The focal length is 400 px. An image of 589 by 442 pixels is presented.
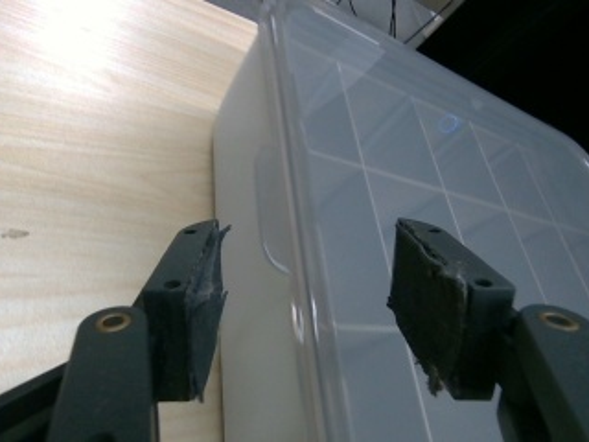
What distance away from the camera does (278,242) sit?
5.59 inches

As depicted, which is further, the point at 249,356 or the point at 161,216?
the point at 161,216

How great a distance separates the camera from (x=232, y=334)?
0.166 m

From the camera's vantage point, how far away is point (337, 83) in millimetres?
229

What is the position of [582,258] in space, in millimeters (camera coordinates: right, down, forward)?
(217, 29, 310)

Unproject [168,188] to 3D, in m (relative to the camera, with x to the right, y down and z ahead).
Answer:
(-0.065, -0.016, 0.200)

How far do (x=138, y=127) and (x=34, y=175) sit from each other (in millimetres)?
59

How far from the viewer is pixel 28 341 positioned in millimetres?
137

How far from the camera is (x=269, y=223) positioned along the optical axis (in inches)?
5.99

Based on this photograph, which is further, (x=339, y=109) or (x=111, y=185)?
(x=339, y=109)

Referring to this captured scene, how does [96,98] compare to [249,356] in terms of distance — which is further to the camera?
[96,98]

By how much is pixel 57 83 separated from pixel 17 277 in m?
0.101

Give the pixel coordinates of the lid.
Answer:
(455,201)

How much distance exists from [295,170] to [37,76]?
0.144 metres

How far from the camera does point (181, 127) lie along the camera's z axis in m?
0.223

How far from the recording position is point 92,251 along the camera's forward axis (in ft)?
0.540

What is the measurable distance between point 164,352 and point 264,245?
85mm

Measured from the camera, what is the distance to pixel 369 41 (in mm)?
222
